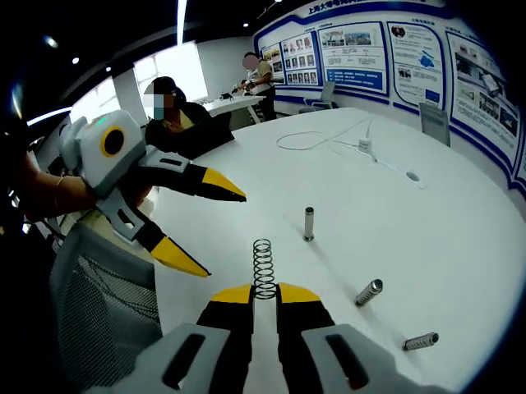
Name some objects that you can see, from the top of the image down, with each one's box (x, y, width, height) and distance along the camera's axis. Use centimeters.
- gray mesh chair: [299, 81, 36, 32]; 226.0 cm
- white desk: [204, 96, 60, 27]; 186.8 cm
- black laptop: [145, 112, 89, 47]; 57.4 cm
- white charging cable: [276, 118, 149, 71]; 41.7 cm
- white power adapter: [358, 122, 14, 34]; 41.6 cm
- silver metal pin: [303, 207, 11, 34]; 22.0 cm

